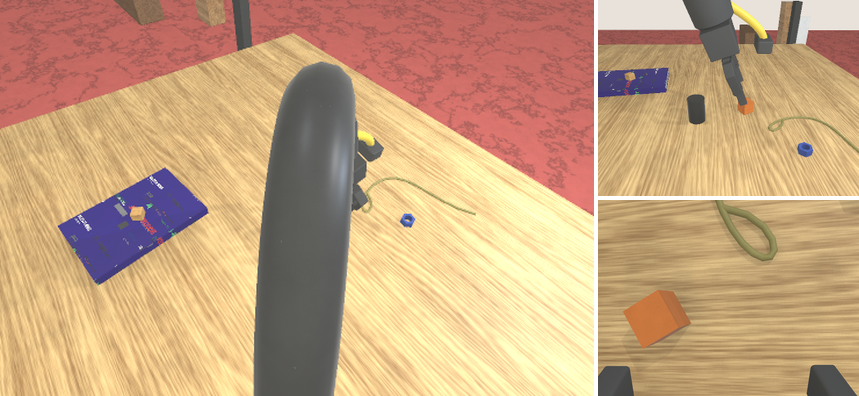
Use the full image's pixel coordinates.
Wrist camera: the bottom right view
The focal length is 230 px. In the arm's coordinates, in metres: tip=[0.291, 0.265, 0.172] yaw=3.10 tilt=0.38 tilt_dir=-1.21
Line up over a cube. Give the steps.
Cube: at (656, 317)
Spot straight below the gripper: (738, 342)
Offset right in the picture ≈ -0.055 m
Offset up in the picture ≈ 0.021 m
Picture right, in the arm's axes = (cos(yaw), sin(yaw)) = (cos(3.10), sin(3.10)) = (-0.999, 0.042)
Picture up, in the arm's axes = (-sin(yaw), cos(yaw)) = (-0.042, -0.999)
Move = offset right × picture right + offset up × picture up = -0.055 × (-0.999, 0.042) + 0.021 × (-0.042, -0.999) = (0.054, -0.023) m
Goal = tip + move = (0.291, 0.265) + (0.054, -0.023) = (0.345, 0.242) m
Distance to move = √(0.054² + (-0.023)²) = 0.059 m
Lined up already (within 0.02 m)? 0.059 ≥ 0.02, so no
